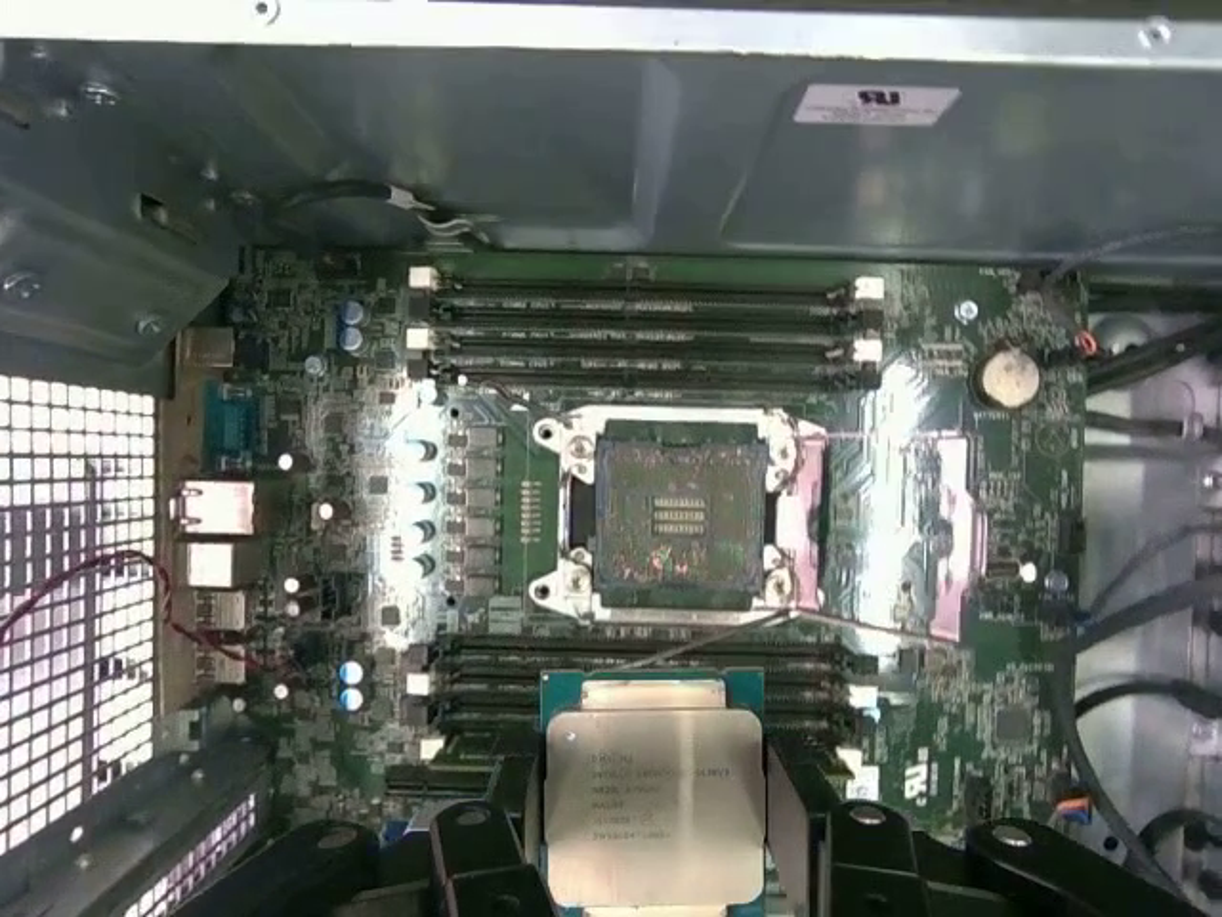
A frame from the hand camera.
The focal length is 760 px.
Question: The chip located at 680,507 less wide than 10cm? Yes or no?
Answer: Yes.

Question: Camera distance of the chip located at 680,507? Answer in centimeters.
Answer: 26.4

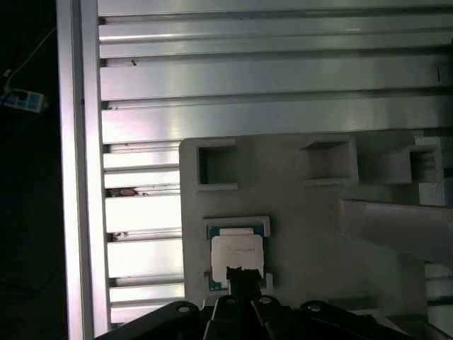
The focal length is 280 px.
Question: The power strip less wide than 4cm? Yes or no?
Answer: No.

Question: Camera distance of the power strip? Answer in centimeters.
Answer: 103.5

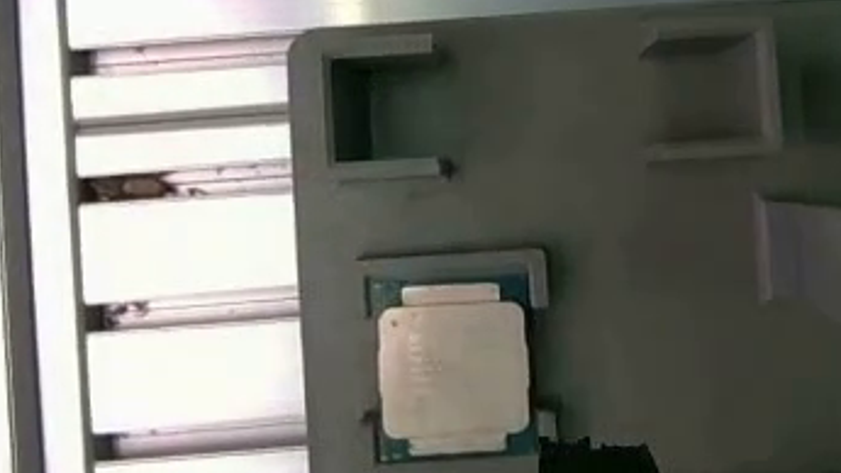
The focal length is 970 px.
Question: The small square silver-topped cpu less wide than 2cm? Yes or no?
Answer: No.

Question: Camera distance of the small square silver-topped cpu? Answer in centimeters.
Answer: 28.1

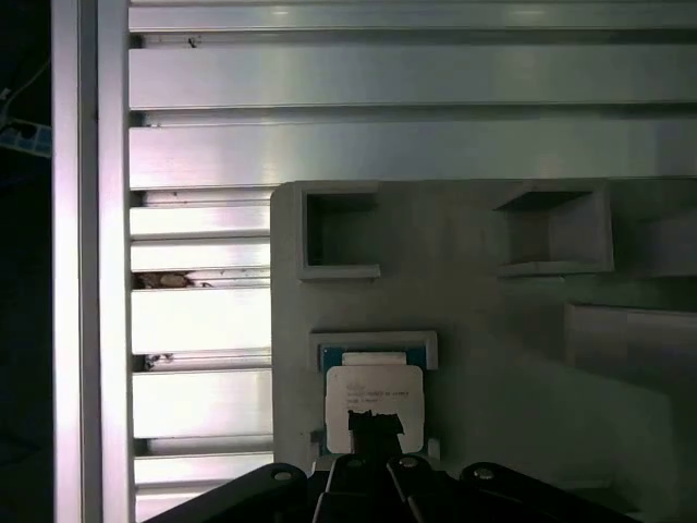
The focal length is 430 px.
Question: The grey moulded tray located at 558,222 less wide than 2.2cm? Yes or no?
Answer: No.

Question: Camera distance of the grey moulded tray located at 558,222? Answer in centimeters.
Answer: 20.0

